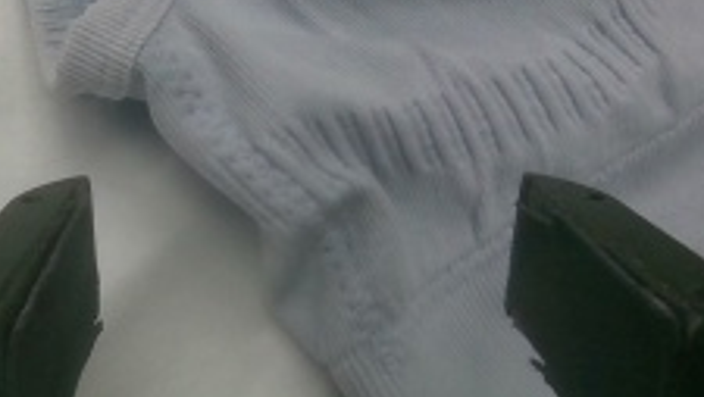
I'm trying to tell which is farther from the camera, the spot at column 273, row 126 or the spot at column 574, row 129. Answer: spot at column 574, row 129
depth from camera for the spot at column 4, row 98
In mm, please. Digits only. Answer: 132
Next: the spot at column 164, row 20 or the spot at column 636, row 104, which is closer to the camera? Answer: spot at column 164, row 20
